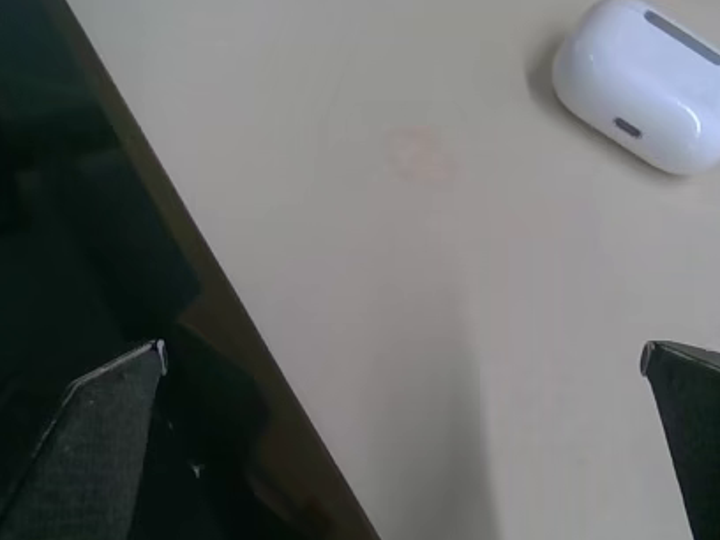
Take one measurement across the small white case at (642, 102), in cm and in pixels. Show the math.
Physical size ≈ 3.7 cm
Opposite edges: (617, 142), (687, 32)
Size in pixels = sqrt((687 - 617)^2 + (142 - 32)^2) = 130 px
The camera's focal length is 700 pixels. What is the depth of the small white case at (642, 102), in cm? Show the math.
Depth = focal length * physical size / size in pixels = 700 * 3.7 / 130 = 19.9 cm
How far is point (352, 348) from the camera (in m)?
0.156
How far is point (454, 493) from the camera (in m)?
0.145
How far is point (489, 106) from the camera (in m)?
0.206
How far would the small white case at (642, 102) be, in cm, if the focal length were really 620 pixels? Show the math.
Depth = focal length * physical size / size in pixels = 620 * 3.7 / 130 = 17.6 cm
